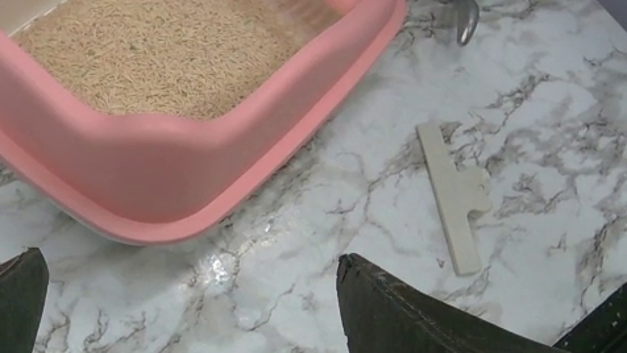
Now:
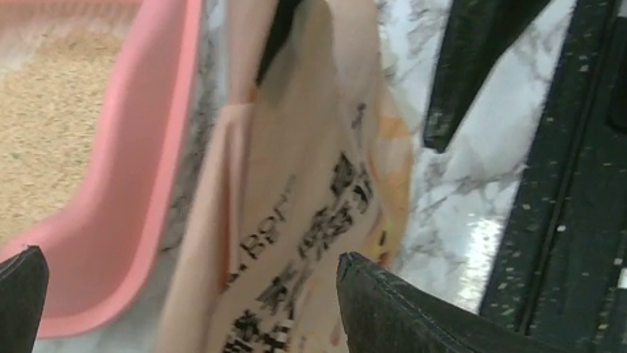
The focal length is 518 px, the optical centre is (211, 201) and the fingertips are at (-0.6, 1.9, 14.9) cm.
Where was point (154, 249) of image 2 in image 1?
[219, 217]
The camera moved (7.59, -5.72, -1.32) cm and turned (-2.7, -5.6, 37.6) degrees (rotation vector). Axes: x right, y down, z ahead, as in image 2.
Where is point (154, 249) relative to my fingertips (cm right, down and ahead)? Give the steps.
In image 1: (219, 217)
Lens distortion: small
With the camera's turn undone = (219, 217) rotated by (2.7, 5.6, -37.6) degrees = (267, 170)
Shift in x = 267 - 154 = 113 px
Pixels from centre = 267 - 211 = 56 px
Depth = (focal length × move right - pixels from centre × move ahead) / shift = (518 × 7.59 - 56 × (-1.32)) / 113 = (3931.62 - (-73.92)) / 113 = 4005.54 / 113 = 35.4 cm
Right of the camera = (x - centre x) × depth / focal length = (154 - 211) × 35.4 / 518 = -3.9 cm
Down from the camera = (y - centre y) × depth / focal length = (249 - 201) × 35.4 / 518 = 3.3 cm
Offset = (right, down, depth) - fingertips = (-3.9, 3.3, 35.4) - (-0.6, 1.9, 14.9) = (-3.3, 1.4, 20.5) cm
Between the fingers? no
